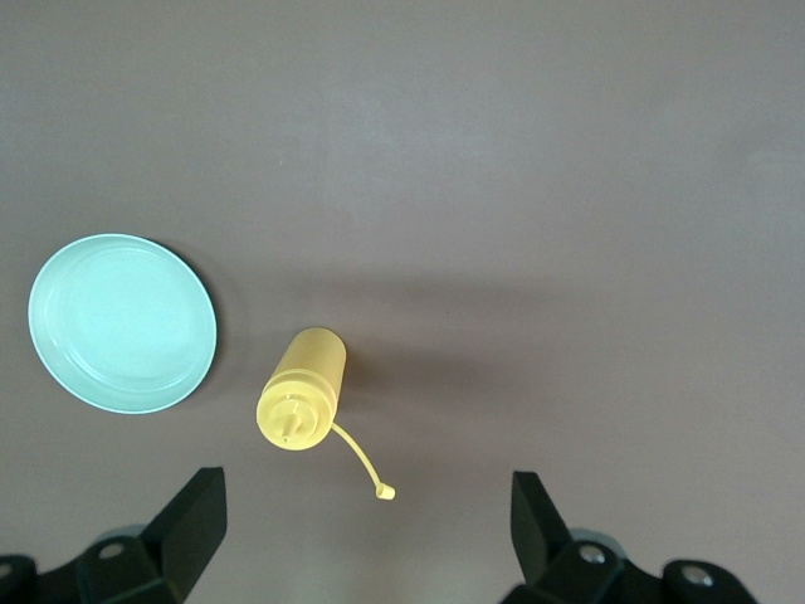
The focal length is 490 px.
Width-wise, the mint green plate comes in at 198 millimetres.
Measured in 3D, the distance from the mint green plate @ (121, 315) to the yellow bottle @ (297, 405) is 288 millimetres.
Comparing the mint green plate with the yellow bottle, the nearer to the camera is the yellow bottle.
